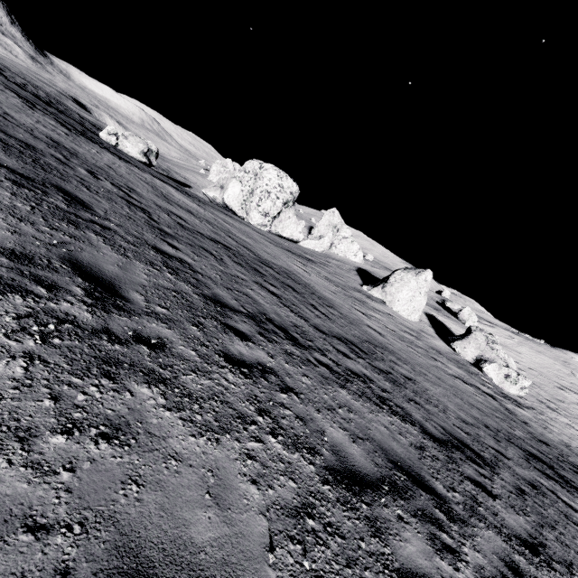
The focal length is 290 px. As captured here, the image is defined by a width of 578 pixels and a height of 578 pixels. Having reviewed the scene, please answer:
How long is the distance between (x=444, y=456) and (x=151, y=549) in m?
6.32

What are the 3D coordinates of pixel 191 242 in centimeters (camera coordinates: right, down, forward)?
(-330, -157, 973)

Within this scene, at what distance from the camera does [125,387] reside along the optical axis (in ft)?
9.14

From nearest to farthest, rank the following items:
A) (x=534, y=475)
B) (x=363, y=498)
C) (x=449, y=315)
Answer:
1. (x=363, y=498)
2. (x=534, y=475)
3. (x=449, y=315)

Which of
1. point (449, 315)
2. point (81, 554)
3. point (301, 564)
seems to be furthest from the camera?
point (449, 315)

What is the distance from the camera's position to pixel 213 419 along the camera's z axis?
3.11 meters

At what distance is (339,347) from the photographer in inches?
349

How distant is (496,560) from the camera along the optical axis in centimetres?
393

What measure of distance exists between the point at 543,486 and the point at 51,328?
1245cm

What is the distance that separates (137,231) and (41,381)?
232 inches

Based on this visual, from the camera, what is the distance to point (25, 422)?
2.04m

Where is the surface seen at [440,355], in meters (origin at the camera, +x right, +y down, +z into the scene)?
(10.17, 4.46, 19.44)

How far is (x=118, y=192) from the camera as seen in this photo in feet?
33.5

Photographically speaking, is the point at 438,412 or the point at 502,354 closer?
the point at 438,412

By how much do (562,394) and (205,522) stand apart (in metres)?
37.7

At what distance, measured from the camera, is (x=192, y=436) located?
275cm

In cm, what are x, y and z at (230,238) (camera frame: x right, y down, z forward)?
(-312, -268, 1547)

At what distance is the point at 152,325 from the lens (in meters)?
3.99

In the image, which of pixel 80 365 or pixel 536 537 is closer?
pixel 80 365

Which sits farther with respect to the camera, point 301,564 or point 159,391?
point 159,391

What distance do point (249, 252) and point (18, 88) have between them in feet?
97.4

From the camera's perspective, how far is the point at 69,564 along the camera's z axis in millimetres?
1562

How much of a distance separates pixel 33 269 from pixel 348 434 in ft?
16.1
